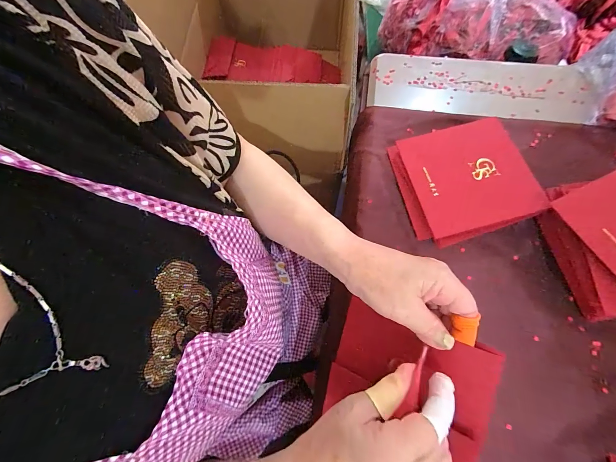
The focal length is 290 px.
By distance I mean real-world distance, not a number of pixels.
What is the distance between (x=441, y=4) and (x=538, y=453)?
2.722 feet

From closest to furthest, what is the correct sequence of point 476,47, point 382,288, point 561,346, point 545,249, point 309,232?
point 382,288 < point 309,232 < point 561,346 < point 545,249 < point 476,47

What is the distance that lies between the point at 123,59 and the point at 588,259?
1.483 ft

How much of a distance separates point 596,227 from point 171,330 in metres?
0.416

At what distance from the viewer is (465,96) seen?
17.84 inches

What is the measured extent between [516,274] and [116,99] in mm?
429

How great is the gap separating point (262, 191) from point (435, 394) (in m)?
0.240

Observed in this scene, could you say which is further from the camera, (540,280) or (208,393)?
(540,280)

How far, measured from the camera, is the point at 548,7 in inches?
25.27

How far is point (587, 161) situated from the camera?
15.78 inches

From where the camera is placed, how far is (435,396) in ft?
0.706

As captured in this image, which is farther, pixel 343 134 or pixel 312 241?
pixel 343 134

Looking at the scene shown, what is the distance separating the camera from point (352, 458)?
0.638 feet

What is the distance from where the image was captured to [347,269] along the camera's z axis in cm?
24.4

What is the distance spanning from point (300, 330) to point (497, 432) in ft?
0.987

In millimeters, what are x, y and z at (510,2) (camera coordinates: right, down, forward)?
(431, -487, 616)

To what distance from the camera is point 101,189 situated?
0.150 meters

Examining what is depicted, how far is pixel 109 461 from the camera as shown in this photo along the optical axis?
0.568 ft

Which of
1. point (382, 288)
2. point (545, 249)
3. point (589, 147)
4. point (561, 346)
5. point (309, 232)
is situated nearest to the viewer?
point (382, 288)

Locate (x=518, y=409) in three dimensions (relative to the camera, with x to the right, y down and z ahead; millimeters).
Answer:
(221, 188, 304)

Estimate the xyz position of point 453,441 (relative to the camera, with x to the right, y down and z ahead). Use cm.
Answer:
(11.7, 16.9, 23.3)

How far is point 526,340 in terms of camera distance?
1.084 ft
